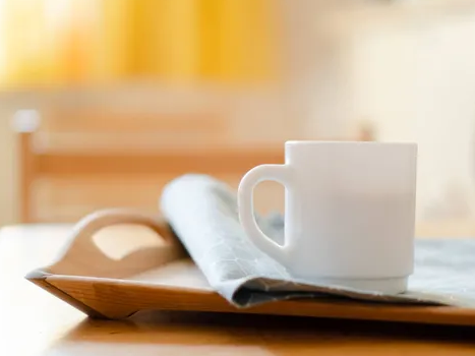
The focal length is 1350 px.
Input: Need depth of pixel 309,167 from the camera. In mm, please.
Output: 747
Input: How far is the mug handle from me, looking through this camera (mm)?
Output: 767
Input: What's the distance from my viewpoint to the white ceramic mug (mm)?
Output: 741
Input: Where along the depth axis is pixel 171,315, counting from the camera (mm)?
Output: 735
